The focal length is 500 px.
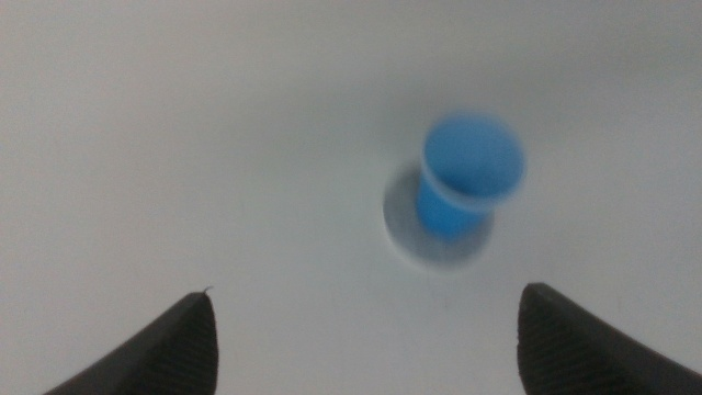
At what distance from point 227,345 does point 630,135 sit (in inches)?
14.75

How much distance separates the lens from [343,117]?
16.76 inches

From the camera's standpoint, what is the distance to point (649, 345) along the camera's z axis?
348 millimetres

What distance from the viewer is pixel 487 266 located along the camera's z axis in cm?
37.2

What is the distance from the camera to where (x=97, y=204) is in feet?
1.232

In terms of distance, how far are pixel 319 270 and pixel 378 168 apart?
100mm

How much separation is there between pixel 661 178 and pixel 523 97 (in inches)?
5.21

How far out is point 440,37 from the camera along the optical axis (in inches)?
18.70

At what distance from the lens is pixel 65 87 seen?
1.370ft

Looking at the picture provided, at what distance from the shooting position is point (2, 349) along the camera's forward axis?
32.1cm

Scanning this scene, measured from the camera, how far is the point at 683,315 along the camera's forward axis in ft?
1.180

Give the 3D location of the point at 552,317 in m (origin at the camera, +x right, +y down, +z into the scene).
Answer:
(0.039, 0.023, 0.100)

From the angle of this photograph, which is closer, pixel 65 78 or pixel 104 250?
pixel 104 250

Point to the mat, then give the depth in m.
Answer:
(432,237), 0.379 m

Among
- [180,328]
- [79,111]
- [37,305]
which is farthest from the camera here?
[79,111]

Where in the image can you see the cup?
(470, 175)

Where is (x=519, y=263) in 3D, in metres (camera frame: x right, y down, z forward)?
(0.122, 0.048, 0.373)

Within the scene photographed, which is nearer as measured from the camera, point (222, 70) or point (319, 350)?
point (319, 350)

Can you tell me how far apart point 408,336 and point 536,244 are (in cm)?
12.3
